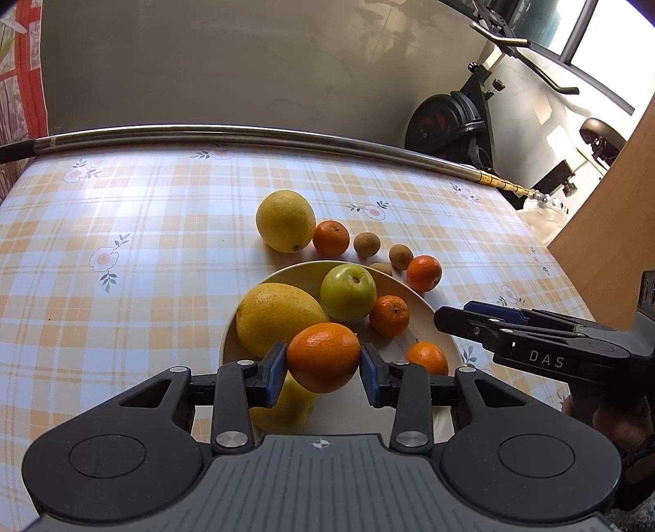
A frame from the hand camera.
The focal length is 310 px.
deeper object, the spot at pixel (464, 133) vs the spot at pixel (425, 285) - the spot at pixel (464, 133)
deeper object, the spot at pixel (404, 100) vs the spot at pixel (445, 131) - the spot at pixel (404, 100)
deeper object, the spot at pixel (375, 212) vs the spot at pixel (361, 48) - the spot at pixel (361, 48)
straight-line distance the spot at pixel (270, 81) to the spot at pixel (464, 133) - 871 millimetres
the spot at pixel (270, 81) camera distance - 1170 millimetres
Distance (the spot at pixel (425, 285), the spot at pixel (445, 131)) - 1172 millimetres
Euclidean the spot at pixel (404, 100)–the spot at pixel (361, 48) - 386 millimetres
